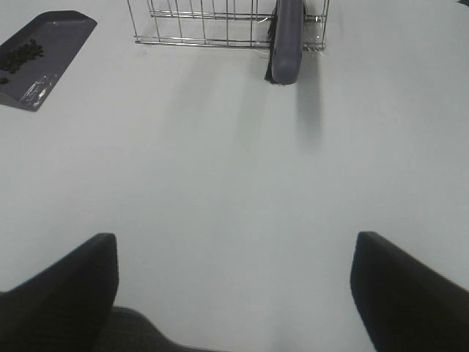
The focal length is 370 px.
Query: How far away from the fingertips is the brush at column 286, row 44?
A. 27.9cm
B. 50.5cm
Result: A
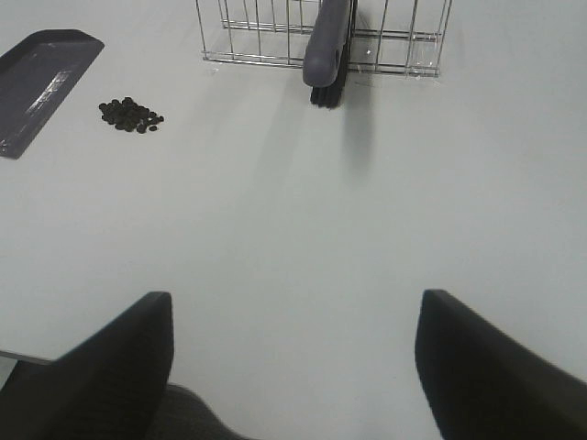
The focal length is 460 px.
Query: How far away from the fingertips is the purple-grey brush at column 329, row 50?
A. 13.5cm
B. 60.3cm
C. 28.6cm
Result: C
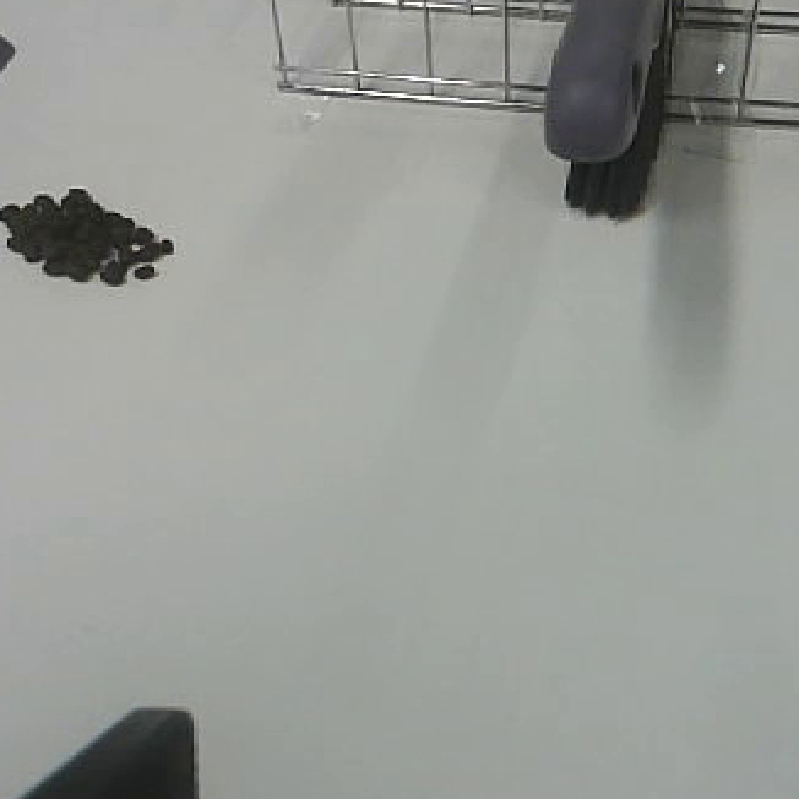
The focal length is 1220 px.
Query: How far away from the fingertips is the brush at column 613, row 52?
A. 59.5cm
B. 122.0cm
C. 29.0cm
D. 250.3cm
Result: C
